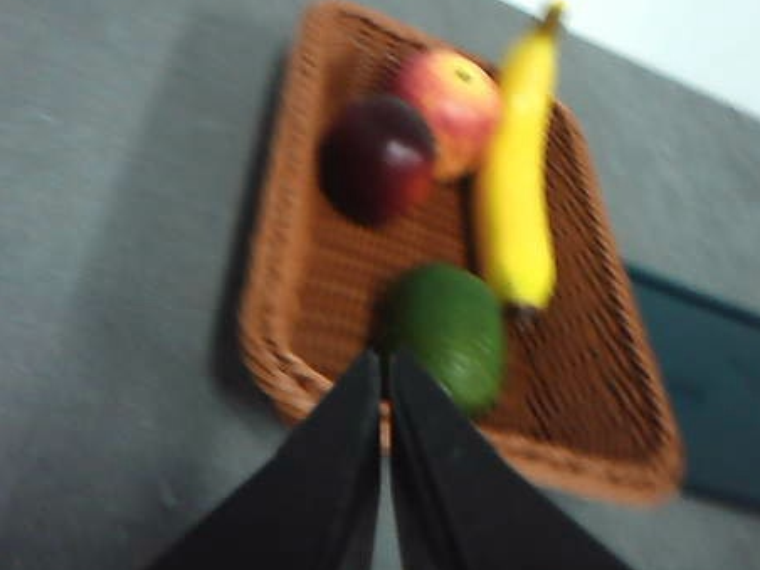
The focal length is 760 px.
- With the gripper at the image centre, which of its sides is more likely to bump the banana, left or right?
- Right
- If the photo were cut along a vertical line running between the banana and the dark red fruit near (379, 150), which piece would hold the banana, the right or left one?
- Right
- If someone viewed this photo upside down, would the avocado look higher than the dark red fruit near (379, 150) to them?
- Yes
